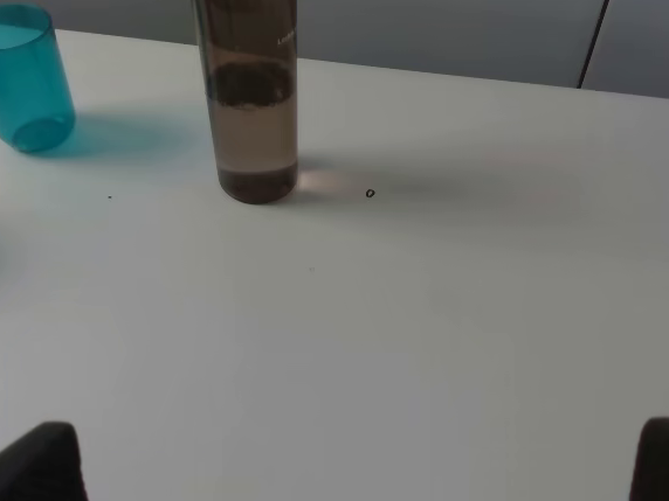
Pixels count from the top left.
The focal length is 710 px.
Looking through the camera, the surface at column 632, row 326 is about 47.2 cm away.
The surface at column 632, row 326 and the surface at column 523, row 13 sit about 38.9 cm from each other.
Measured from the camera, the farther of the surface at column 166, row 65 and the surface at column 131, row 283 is the surface at column 166, row 65.
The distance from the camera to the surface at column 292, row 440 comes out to 40.0 cm.
